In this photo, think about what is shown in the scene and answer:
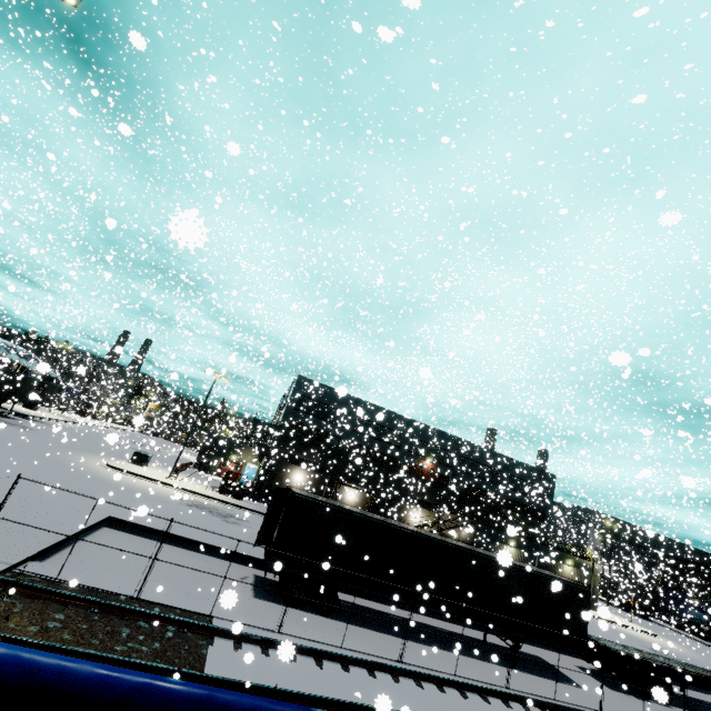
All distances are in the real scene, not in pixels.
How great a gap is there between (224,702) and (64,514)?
16.2m

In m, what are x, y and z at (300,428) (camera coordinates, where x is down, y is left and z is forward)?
(9.03, 6.83, 44.12)

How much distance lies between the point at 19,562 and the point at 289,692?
8034 millimetres

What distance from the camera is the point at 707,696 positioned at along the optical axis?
867 inches

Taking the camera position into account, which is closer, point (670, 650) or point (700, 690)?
point (700, 690)

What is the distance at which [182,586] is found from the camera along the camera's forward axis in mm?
12500

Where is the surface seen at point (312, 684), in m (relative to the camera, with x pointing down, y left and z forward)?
(7.85, 1.02, 8.47)

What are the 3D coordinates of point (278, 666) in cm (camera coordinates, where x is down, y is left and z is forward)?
(764, 190, 874)

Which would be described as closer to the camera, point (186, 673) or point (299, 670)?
point (186, 673)

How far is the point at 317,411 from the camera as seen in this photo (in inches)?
1785

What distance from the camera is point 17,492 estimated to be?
1468cm

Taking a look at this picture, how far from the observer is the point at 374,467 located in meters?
45.7

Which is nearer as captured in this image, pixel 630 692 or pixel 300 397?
pixel 630 692

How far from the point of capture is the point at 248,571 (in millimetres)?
16219

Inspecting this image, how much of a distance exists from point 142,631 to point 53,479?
16.3 metres

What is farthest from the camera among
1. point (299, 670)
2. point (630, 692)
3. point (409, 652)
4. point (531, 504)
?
point (531, 504)

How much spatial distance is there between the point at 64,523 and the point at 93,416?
7523 centimetres

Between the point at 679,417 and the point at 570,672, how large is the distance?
1465cm

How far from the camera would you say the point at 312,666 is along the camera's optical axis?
30.4 ft

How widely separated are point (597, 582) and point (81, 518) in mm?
51905

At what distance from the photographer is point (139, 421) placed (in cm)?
455

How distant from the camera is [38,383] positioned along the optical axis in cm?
3903

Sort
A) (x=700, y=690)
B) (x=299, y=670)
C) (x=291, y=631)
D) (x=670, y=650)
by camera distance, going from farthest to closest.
(x=670, y=650) → (x=700, y=690) → (x=291, y=631) → (x=299, y=670)
